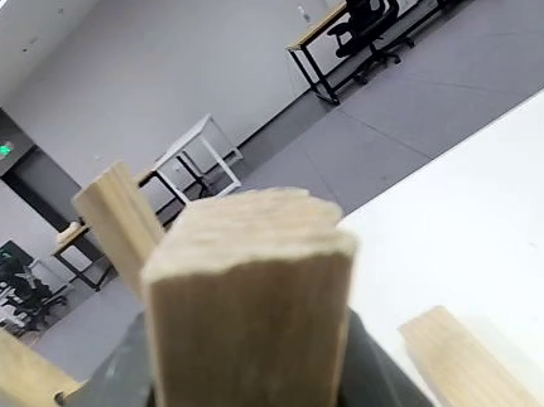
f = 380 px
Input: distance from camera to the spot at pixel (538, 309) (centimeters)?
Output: 24.4 cm
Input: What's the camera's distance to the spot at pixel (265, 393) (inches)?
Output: 2.2 in
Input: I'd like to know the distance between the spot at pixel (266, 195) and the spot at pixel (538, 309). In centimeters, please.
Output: 24.7 cm
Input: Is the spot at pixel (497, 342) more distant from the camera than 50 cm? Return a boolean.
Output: false
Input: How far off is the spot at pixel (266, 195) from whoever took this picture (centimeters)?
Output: 8.2 cm
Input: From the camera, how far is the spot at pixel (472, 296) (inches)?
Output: 11.1 in
